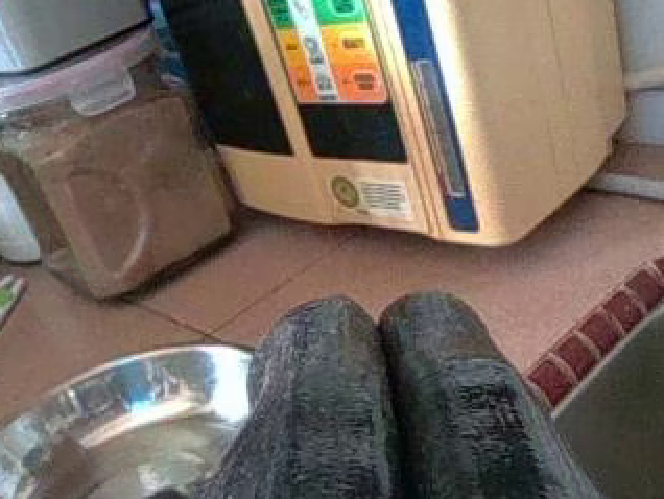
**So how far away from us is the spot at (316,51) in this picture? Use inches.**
16.7 inches

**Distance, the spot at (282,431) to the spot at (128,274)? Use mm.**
466 millimeters

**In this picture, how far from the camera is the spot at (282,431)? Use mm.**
66 millimeters

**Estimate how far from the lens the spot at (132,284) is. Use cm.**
52.3 centimeters

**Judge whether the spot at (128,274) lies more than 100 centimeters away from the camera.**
no

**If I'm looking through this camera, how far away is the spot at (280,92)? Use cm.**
46.2 centimeters

